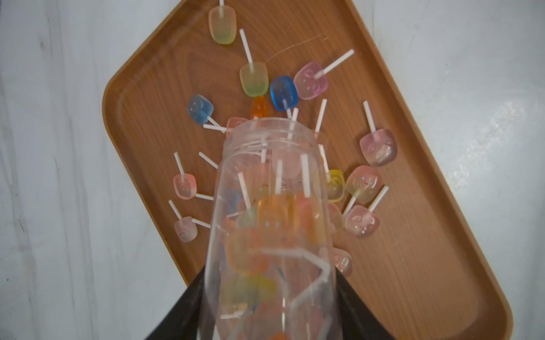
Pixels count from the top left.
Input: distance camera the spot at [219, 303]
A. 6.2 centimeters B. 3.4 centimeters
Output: A
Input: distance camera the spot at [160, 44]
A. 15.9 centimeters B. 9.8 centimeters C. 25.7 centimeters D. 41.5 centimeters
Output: A
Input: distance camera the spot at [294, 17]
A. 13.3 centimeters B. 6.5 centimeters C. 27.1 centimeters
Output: A
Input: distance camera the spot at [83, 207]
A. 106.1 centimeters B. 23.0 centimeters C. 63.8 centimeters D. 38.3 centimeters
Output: B
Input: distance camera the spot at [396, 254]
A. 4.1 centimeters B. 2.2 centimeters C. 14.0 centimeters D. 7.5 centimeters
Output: C
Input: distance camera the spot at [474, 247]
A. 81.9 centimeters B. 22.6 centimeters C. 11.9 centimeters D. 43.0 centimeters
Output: C
